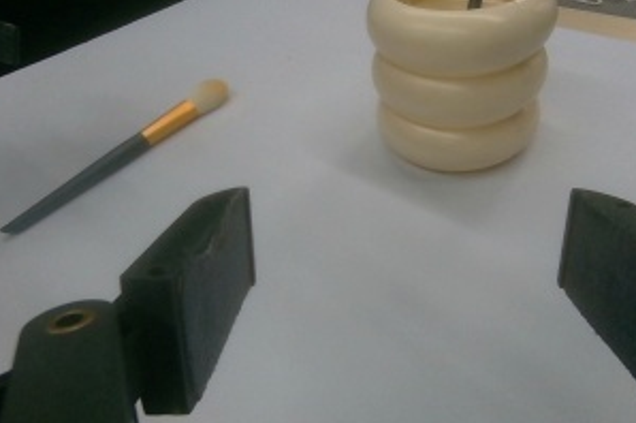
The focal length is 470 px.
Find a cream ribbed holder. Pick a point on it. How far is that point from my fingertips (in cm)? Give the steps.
Where the fingertips would meet: at (401, 210), depth ≈ 11.2 cm
Cream ribbed holder: at (459, 58), depth ≈ 22.9 cm
Ahead = object depth - fingertip depth = 22.9 - 11.2 = 11.7 cm
Right of the fingertips ≈ 3.8 cm
Down from the fingertips ≈ -6.8 cm
Distance = √(ahead² + right² + down²) = √(11.7² + 3.8² + (-6.8)²) = 14.1 cm
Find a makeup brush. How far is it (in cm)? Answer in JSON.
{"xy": [212, 92], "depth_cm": 36.8}
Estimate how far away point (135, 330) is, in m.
0.066
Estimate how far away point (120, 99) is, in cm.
40.0
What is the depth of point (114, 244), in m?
0.270
